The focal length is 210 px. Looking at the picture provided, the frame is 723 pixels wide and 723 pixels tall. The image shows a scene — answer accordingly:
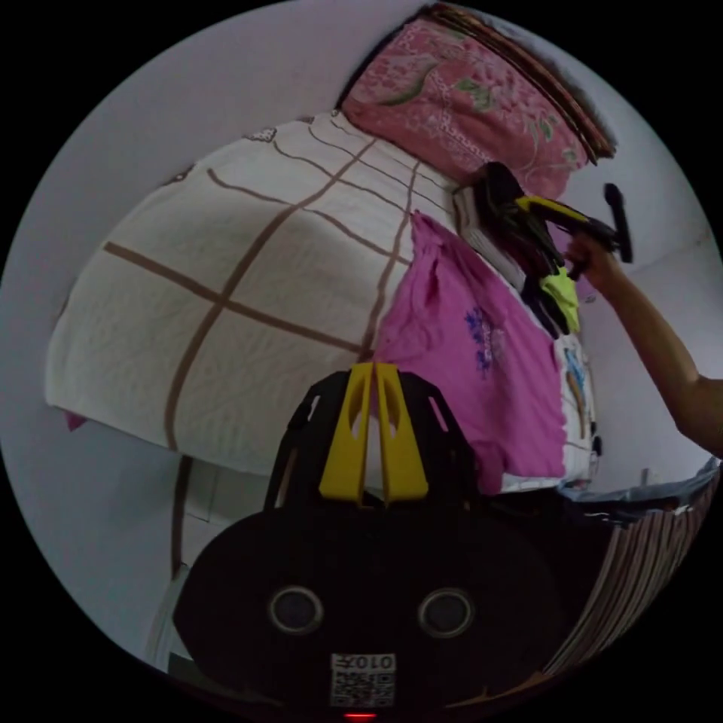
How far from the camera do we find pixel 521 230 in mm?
412

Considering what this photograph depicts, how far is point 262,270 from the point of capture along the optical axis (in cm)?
23.1

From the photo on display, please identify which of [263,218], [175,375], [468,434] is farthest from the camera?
[468,434]

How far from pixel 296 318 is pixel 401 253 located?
0.243 meters

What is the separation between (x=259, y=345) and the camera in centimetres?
21.9

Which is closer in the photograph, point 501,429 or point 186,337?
point 186,337

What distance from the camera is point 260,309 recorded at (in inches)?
8.90

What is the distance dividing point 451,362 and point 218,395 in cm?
33.4

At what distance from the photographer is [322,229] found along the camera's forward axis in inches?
11.05

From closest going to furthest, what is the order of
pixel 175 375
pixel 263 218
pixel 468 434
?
pixel 175 375, pixel 263 218, pixel 468 434

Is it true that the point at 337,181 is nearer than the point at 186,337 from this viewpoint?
No

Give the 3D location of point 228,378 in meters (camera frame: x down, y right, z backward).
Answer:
(0.010, -0.144, -0.197)

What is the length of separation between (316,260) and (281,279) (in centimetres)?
6.0

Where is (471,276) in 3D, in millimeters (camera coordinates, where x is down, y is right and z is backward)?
(-220, 256, -439)

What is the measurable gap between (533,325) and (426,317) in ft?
1.810

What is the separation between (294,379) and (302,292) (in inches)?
4.42

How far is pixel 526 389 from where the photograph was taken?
46.1cm

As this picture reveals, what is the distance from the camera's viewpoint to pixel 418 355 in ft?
1.004

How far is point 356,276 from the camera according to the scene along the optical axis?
295mm

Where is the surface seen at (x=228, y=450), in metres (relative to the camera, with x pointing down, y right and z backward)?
(0.086, -0.143, -0.185)

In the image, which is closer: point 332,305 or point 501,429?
point 332,305

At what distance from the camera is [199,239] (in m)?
0.184

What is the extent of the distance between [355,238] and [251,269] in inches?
7.02
